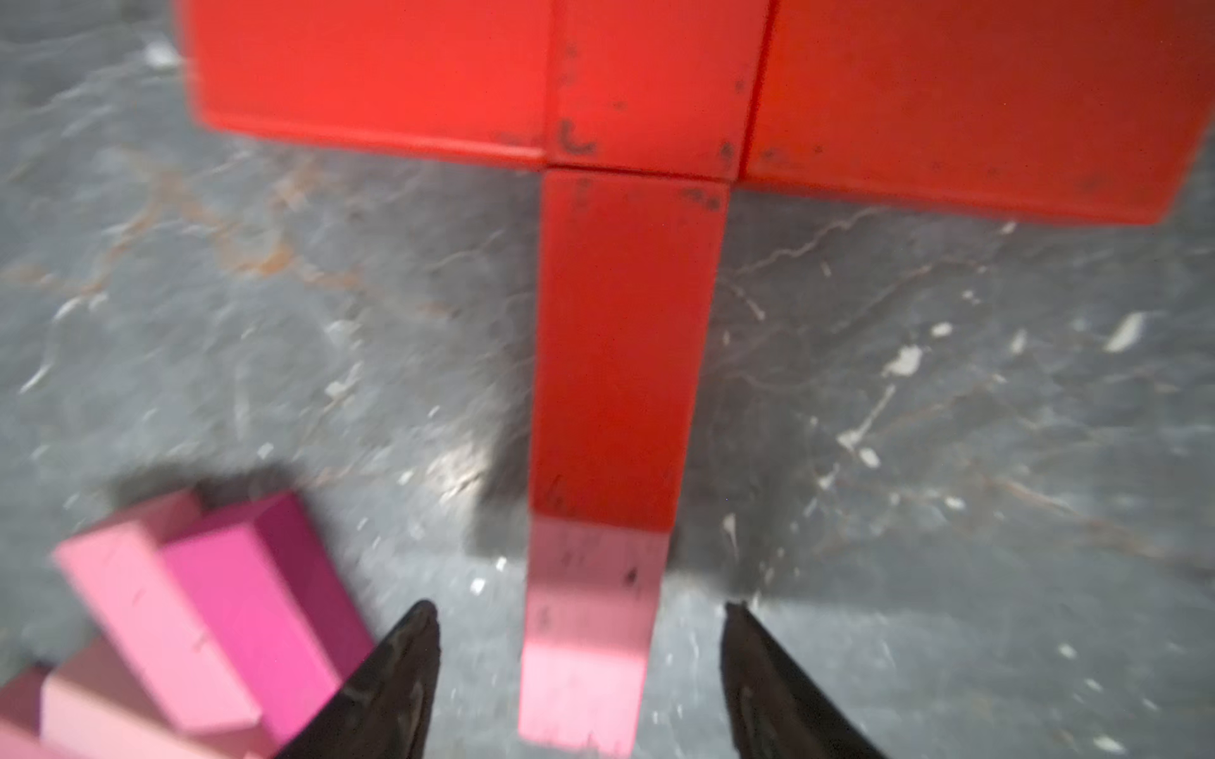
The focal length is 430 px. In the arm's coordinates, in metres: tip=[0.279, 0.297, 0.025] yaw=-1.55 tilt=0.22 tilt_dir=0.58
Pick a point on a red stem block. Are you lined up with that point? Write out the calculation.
Red stem block: pixel (624, 341)
Spot straight below the gripper: (588, 621)
Gap right in the picture ~ 0.006 m
Gap up in the picture ~ 0.060 m
Picture right, in the arm's axes = (cos(yaw), sin(yaw)) = (cos(-1.55), sin(-1.55)) = (0.021, -1.000)
Picture up, in the arm's axes = (-sin(yaw), cos(yaw)) = (1.000, 0.021)
Move = gap right * picture right + gap up * picture up = 0.006 * (0.021, -1.000) + 0.060 * (1.000, 0.021) = (0.060, -0.005) m
Target = tip + move = (0.279, 0.297) + (0.060, -0.005) = (0.339, 0.292) m
Distance to move = sqrt(0.060**2 + (-0.005)**2) = 0.060 m
Lined up (within 0.02 m)? 0.060 >= 0.02, so no
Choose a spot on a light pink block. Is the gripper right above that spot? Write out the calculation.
Light pink block: pixel (582, 658)
Spot straight below the gripper: (588, 621)
Gap right in the picture ~ -0.001 m
Gap up in the picture ~ -0.010 m
Picture right, in the arm's axes = (cos(yaw), sin(yaw)) = (cos(-1.55), sin(-1.55)) = (0.021, -1.000)
Picture up, in the arm's axes = (-sin(yaw), cos(yaw)) = (1.000, 0.021)
Move = gap right * picture right + gap up * picture up = -0.001 * (0.021, -1.000) + (-0.010) * (1.000, 0.021) = (-0.010, 0.001) m
Target = tip + move = (0.279, 0.297) + (-0.010, 0.001) = (0.269, 0.298) m
Distance to move = sqrt((-0.010)**2 + 0.001**2) = 0.010 m
Lined up (within 0.02 m)? 0.010 < 0.02, so yes
